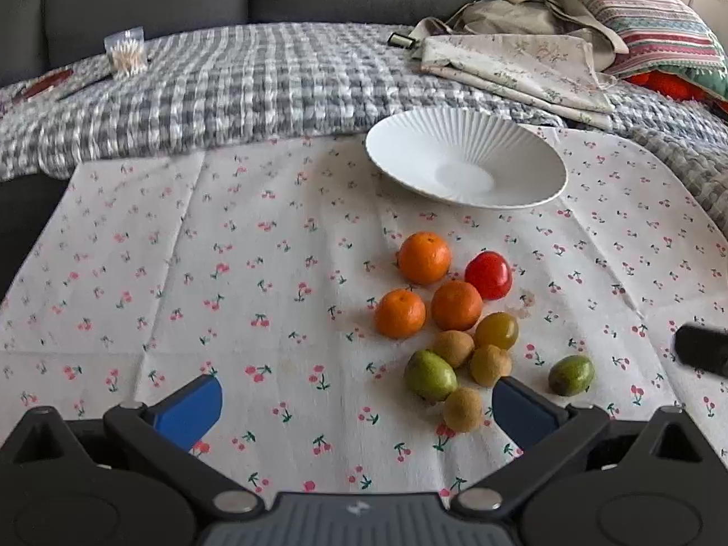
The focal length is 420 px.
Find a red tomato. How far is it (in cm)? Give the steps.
Pixel: (488, 270)
Opposite edges: (473, 259), (508, 292)
Apparent size = √((508 - 473)² + (292 - 259)²) = 48 px
Actual size ≈ 3.8 cm
Distance = focal length · actual size / apparent size = 420 · 3.8 / 48 = 33.2 cm
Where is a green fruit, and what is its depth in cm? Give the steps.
Pixel: (429, 375)
Opposite edges: (409, 361), (450, 392)
Apparent size = √((450 - 409)² + (392 - 361)²) = 51 px
Actual size ≈ 3.3 cm
Distance = focal length · actual size / apparent size = 420 · 3.3 / 51 = 27.2 cm
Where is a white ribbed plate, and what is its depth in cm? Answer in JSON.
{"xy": [457, 156], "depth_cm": 46.3}
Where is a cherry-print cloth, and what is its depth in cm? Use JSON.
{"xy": [246, 265], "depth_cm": 35.0}
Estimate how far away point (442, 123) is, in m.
0.479
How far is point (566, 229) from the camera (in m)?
0.385
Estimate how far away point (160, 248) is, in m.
0.361
